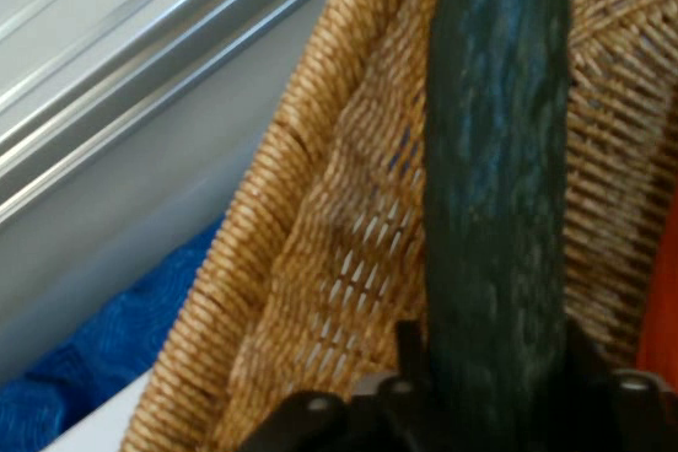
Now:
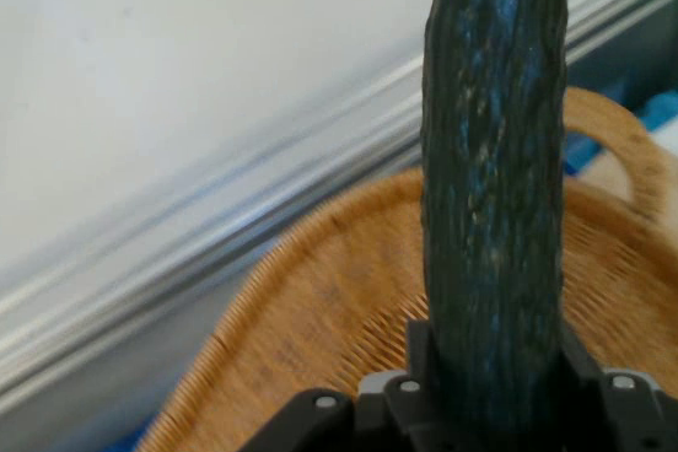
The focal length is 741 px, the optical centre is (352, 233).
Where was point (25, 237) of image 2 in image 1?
out of view
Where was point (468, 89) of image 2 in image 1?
moved
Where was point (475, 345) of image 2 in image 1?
moved
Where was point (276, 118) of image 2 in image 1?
out of view
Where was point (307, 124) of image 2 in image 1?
out of view
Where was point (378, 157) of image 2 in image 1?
out of view
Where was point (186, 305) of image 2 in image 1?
[197, 87]
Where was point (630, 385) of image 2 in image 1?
on the gripper
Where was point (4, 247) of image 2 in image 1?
out of view
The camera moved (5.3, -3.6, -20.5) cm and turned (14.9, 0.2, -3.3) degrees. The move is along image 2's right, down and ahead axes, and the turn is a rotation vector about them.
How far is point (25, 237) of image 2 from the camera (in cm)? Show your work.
Match in image 1: out of view, so can't triangulate
Depth ≈ 56.2 cm
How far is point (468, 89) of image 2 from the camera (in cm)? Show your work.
Match in image 1: it moved, so can't triangulate
Depth ≈ 14.0 cm
